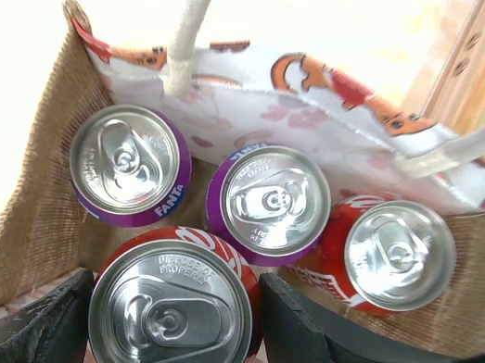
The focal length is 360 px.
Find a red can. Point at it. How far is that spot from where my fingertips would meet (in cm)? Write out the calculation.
Where the fingertips would meet: pixel (179, 274), depth ≈ 14.9 cm
Red can: pixel (384, 256), depth ≈ 17.5 cm
Ahead = object depth - fingertip depth = 17.5 - 14.9 = 2.6 cm
Right of the fingertips ≈ 9.8 cm
Down from the fingertips ≈ -0.5 cm
Distance = √(ahead² + right² + down²) = √(2.6² + 9.8² + (-0.5)²) = 10.2 cm
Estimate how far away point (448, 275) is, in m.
0.171
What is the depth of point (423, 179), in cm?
15.9
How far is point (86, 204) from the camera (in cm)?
18.0
